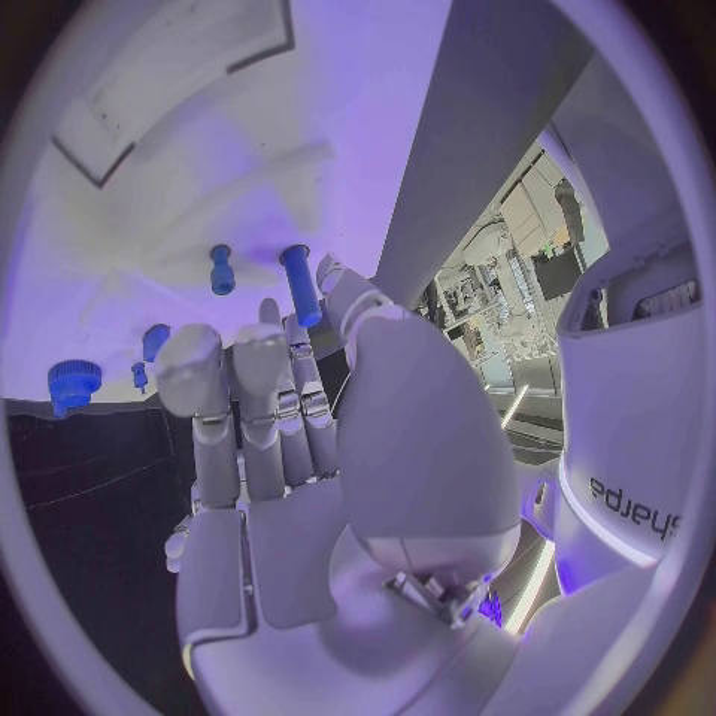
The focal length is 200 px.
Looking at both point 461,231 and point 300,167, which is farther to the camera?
point 461,231

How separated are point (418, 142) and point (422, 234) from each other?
0.120 metres

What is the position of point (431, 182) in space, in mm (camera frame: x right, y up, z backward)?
(64, 111, -129)

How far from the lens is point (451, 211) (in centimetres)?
17.7

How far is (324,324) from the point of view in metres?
0.352

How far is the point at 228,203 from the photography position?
0.247 ft

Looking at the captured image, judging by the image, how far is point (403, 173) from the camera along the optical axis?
0.364 feet

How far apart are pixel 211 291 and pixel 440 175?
0.186 metres

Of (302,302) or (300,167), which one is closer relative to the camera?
(300,167)

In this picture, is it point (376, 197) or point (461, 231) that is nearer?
point (376, 197)

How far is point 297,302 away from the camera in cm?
11.9

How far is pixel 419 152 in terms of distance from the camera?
98 millimetres

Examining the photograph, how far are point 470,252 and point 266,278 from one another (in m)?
2.881

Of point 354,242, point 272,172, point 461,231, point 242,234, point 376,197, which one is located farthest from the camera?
point 461,231

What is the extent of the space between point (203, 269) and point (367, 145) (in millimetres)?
110

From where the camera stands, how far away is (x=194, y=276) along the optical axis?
0.100m

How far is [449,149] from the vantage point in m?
0.100

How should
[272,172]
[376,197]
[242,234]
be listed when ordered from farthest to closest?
[376,197] → [242,234] → [272,172]

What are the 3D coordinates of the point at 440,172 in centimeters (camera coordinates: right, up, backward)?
(6.8, 11.4, -12.0)

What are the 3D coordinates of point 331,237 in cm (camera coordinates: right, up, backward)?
(-1.5, 7.3, -14.2)

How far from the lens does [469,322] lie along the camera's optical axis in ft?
9.634

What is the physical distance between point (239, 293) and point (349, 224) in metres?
0.095

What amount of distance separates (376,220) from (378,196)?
0.080 ft
